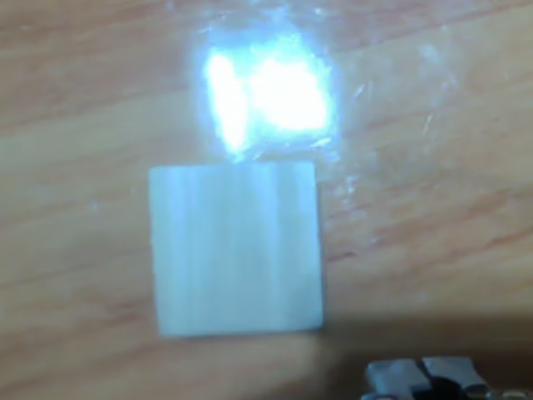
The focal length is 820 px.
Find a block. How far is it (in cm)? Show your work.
Position in the image: (237, 250)
Opposite edges: (233, 165), (240, 332)
Apparent size = sqrt((240 - 233)^2 + (332 - 165)^2) = 167 px
True size ≈ 5.8 cm
Depth = focal length * true size / apparent size = 820 * 5.8 / 167 = 28.5 cm
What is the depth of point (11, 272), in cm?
34.5
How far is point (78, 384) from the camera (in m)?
0.344
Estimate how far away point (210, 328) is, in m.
0.286
